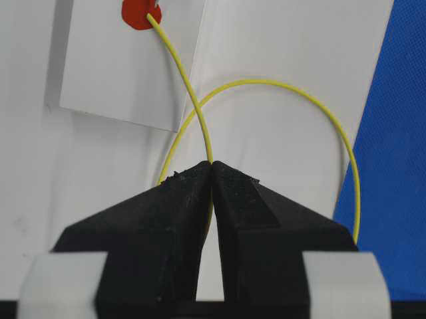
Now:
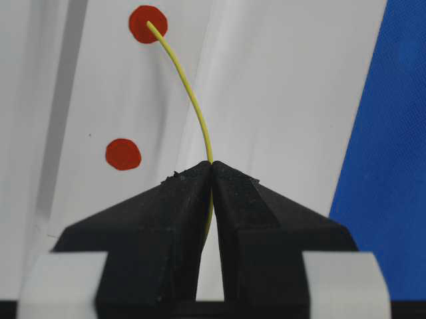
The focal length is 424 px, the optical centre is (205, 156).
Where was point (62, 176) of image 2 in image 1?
[75, 38]
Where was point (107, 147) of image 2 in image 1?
[123, 3]
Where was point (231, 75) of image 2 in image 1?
out of view
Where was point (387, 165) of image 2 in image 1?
out of view
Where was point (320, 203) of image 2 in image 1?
[355, 81]
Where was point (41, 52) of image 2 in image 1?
out of view
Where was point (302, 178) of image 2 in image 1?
[335, 53]
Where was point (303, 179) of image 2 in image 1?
[336, 54]
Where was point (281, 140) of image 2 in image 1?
[313, 9]
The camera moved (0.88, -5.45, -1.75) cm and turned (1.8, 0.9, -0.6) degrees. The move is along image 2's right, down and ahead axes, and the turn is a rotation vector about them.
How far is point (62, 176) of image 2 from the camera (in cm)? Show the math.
Match in image 1: (75, 38)
Lens distortion: small
Corrected for the turn = (75, 38) rotated by (-1.8, -0.9, 0.6) degrees = (70, 50)
Parallax in y = 50 - 176 = -126 px
Pixels from centre = 50 - 156 = -106 px
Depth = (focal length * move down - pixels from centre * move ahead) / parallax = (424 * (-5.45) - (-106) * (-1.75)) / (-126) = (-2310.8 - 185.5) / (-126) = -2496.3 / (-126) = 19.8 cm
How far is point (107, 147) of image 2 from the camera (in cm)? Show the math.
Match in image 1: (123, 3)
Lens distortion: small
Corrected for the turn = (123, 3) rotated by (-1.8, -0.9, 0.6) degrees = (119, 17)
Parallax in y = 17 - 147 = -130 px
Pixels from centre = 17 - 156 = -139 px
Depth = (focal length * move down - pixels from centre * move ahead) / parallax = (424 * (-5.45) - (-139) * (-1.75)) / (-130) = (-2310.8 - 243.25) / (-130) = -2554.05 / (-130) = 19.6 cm
